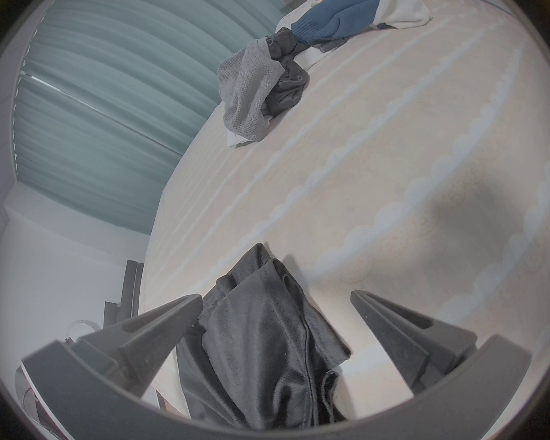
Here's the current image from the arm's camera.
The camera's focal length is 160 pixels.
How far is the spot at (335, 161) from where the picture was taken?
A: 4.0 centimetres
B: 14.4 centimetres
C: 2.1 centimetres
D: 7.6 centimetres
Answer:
B
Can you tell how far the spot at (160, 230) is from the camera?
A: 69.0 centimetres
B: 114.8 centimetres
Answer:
A
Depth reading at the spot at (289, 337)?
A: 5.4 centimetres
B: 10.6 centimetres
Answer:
B
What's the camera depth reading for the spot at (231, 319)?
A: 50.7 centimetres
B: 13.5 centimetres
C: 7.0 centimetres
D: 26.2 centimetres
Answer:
B
